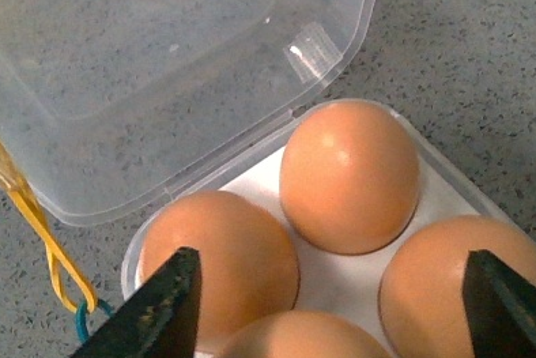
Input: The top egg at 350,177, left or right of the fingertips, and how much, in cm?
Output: 1.1 centimetres to the right
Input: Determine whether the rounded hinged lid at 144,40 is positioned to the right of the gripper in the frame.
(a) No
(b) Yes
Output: a
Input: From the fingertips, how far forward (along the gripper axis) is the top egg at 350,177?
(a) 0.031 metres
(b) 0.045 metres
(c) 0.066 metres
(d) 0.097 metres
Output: b
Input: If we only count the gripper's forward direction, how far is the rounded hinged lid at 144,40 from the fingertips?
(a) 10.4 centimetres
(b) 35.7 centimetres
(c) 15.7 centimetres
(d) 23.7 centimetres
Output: c
